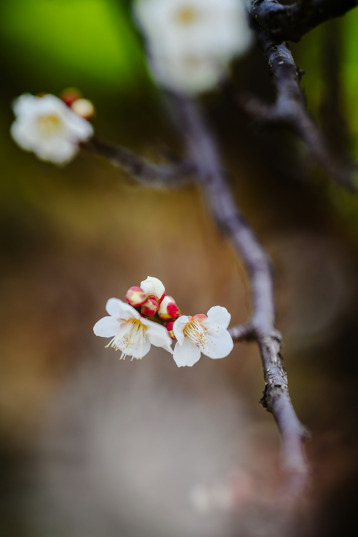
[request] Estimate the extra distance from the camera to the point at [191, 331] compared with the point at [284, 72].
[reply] 1.5 inches
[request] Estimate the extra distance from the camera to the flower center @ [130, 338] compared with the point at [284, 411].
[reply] 1.5 inches
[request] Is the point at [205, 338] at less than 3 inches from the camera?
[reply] no
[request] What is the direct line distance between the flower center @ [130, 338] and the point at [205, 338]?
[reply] 1.0 inches
